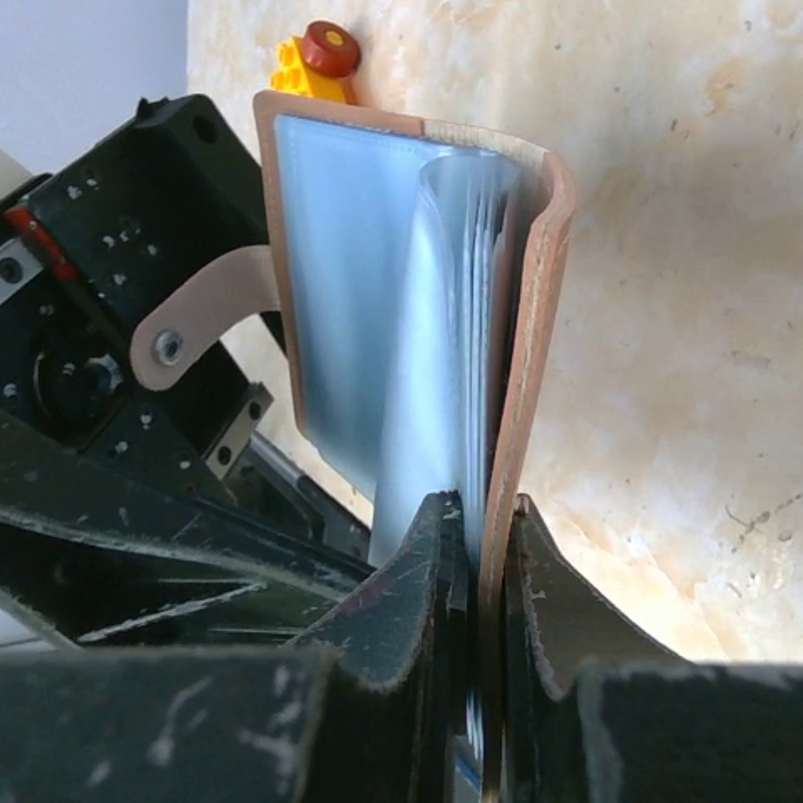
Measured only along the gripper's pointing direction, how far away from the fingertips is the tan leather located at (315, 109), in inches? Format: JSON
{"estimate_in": 3.2}
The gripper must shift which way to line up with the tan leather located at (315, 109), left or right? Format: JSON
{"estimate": "left"}
